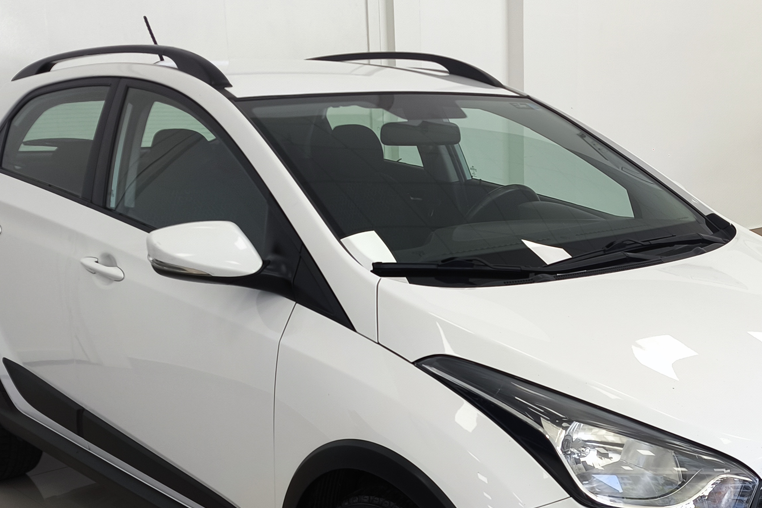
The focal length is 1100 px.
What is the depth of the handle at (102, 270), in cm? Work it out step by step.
Endpoints: (80, 259), (124, 277)
Real size ≈ 12.8 cm
Apparent size = √((124 − 80)² + (277 − 259)²) = 48 px
Depth = focal length × real size ÷ apparent size = 1100 × 12.8 ÷ 48 = 293.3 cm
